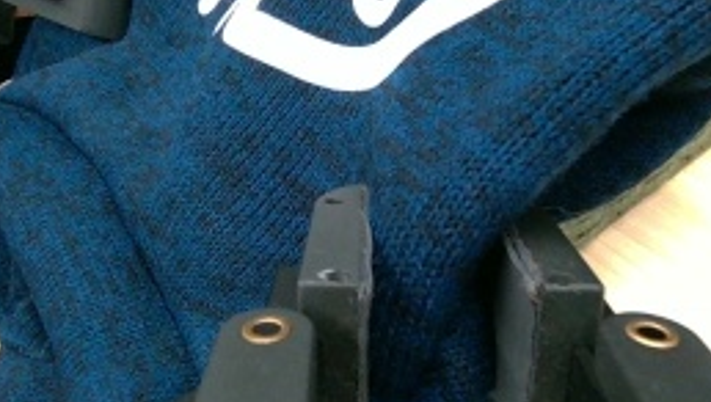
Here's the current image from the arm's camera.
In camera coordinates, the point at (524, 323) has a depth of 7.4 cm.
The distance from the camera to the point at (671, 50) is 7.2 cm.
The estimated depth of the point at (373, 45) from the camera is 10.4 cm.
The point at (706, 378) is at a depth of 5.9 cm.
The distance from the camera to the point at (497, 28) comes out to 8.5 cm.
The point at (400, 307) is at a depth of 8.4 cm.
Taking depth into account, the point at (400, 307) and the point at (524, 323) are 1.8 cm apart.
